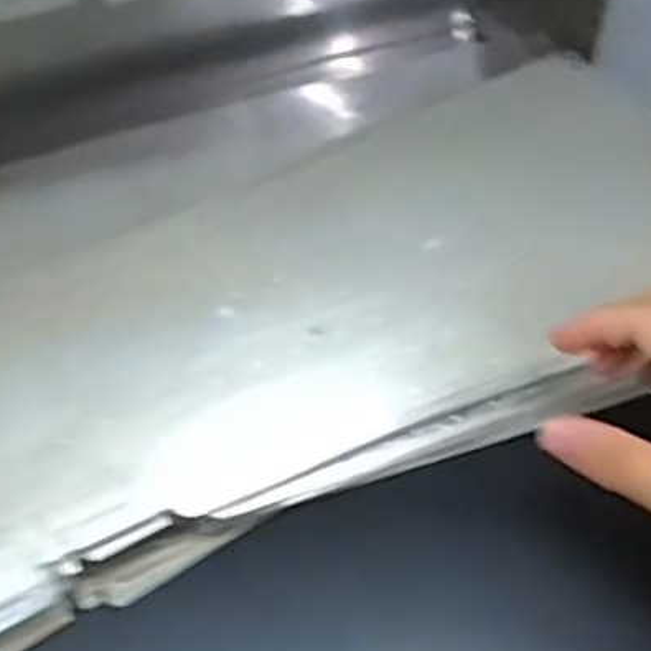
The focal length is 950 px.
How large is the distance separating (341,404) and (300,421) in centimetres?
2.0

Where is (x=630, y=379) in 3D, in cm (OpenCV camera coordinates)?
(12.6, 2.3, 40.5)

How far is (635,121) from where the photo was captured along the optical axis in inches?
19.97

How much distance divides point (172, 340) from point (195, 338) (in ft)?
0.034

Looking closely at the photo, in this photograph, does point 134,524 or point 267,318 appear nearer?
point 134,524

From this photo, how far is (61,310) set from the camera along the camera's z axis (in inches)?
17.27

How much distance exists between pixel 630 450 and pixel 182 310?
19.9 cm

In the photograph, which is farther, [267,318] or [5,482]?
[267,318]

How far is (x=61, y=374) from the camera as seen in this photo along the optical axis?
0.411 metres

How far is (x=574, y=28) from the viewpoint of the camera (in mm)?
632

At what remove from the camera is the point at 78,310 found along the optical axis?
43.7 centimetres

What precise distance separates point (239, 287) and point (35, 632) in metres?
0.170

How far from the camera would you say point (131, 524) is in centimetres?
37.7

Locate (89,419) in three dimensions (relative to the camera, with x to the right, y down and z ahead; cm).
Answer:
(-10.0, 4.0, 39.9)

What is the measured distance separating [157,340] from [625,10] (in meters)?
0.312

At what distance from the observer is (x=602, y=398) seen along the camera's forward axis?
1.354ft

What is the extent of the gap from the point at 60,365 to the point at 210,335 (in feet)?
0.221

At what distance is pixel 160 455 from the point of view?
39.0 centimetres

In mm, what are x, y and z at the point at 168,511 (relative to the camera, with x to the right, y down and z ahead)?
(-63, 75, 378)

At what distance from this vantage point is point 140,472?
1.268 feet
